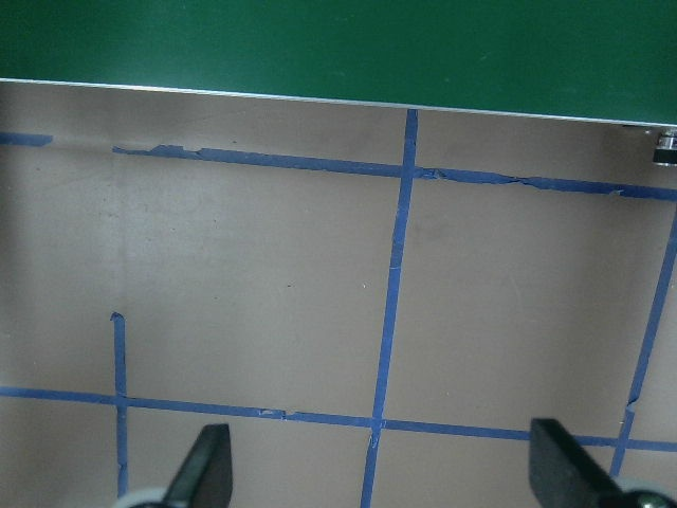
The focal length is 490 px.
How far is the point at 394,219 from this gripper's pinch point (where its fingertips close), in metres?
0.281

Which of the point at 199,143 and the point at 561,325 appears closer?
the point at 199,143

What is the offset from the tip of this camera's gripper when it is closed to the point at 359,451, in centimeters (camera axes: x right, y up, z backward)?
(0.3, -13.6, -31.7)

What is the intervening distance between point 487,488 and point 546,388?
119 millimetres

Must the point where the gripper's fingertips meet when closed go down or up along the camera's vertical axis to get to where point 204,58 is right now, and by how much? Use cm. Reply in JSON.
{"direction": "up", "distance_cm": 19.0}

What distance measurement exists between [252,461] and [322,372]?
119 millimetres

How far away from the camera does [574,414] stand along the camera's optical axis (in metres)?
0.464

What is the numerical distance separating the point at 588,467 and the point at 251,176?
0.352m

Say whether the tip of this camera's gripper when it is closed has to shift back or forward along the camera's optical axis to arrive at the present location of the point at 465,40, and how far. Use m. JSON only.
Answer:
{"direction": "forward", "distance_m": 0.165}

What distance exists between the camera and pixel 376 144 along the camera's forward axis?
1.349ft

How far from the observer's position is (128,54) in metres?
0.330

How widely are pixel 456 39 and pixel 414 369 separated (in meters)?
0.284

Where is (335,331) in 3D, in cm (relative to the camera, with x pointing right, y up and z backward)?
(-0.8, -7.5, -44.9)

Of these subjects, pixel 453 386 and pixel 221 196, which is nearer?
pixel 221 196

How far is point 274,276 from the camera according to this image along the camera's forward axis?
17.26 inches

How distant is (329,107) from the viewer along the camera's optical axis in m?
0.405

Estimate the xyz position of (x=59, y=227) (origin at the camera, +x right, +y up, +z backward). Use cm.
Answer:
(-25.3, 2.1, -43.2)

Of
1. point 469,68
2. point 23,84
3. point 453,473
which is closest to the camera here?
point 469,68

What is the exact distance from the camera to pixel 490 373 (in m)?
0.456

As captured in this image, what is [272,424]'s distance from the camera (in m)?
0.472

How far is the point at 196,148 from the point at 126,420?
272 mm

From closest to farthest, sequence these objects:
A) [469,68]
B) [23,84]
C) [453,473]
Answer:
1. [469,68]
2. [23,84]
3. [453,473]

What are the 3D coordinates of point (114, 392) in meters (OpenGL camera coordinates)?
(-0.220, -0.135, -0.467)

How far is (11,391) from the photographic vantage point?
1.538ft

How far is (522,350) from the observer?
0.451m

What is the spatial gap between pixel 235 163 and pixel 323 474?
31.2 centimetres

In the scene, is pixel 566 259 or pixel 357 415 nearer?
pixel 566 259
